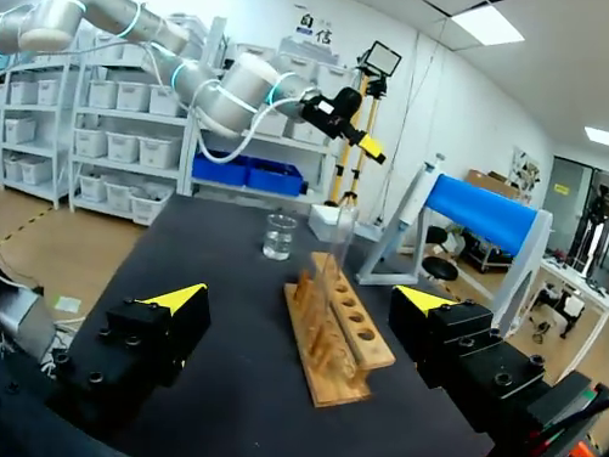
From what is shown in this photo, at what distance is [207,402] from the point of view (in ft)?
0.703

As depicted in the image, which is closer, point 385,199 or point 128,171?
point 128,171

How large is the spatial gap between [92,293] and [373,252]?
1.491 meters

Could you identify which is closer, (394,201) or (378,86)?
(378,86)

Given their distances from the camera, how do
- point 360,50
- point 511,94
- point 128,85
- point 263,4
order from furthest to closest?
point 511,94 > point 360,50 > point 263,4 > point 128,85

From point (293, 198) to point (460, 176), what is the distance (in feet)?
7.993

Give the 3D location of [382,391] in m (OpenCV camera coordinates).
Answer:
(0.100, 0.217, 0.275)

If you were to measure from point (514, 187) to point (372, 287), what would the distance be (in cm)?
423.5

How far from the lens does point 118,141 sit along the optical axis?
1.554 m

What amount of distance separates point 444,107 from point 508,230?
3.057 m

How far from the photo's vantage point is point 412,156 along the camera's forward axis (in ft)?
8.842

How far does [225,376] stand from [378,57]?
1.948 meters

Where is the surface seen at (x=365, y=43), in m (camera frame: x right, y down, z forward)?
(0.643, -1.886, 2.086)

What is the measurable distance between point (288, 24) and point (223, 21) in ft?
2.697

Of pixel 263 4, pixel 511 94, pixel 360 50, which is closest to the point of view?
pixel 263 4

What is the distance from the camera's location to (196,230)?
0.581m

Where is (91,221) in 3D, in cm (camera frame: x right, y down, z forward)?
(-183.4, 0.8, 165.8)

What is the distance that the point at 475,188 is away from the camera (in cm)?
34.1

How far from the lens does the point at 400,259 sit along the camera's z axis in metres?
0.700

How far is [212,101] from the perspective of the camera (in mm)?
432

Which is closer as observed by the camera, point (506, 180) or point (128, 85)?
point (128, 85)

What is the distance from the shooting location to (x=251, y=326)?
1.151 feet

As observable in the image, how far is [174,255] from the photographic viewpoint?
0.458 m
